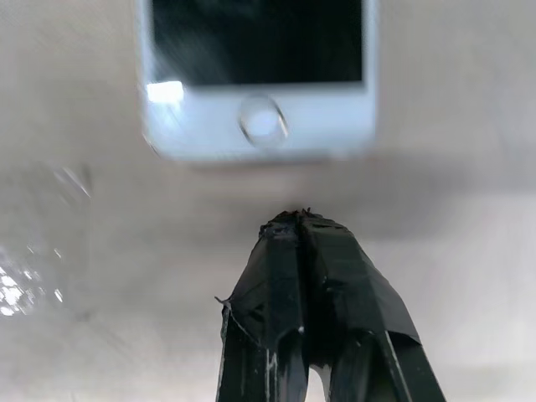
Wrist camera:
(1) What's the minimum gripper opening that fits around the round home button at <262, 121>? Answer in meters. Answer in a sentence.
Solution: The estimated width of the round home button at <262, 121> is 0.011 m.
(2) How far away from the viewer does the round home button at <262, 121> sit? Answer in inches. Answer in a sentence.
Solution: The distance between the lens and the round home button at <262, 121> is 3.4 in.
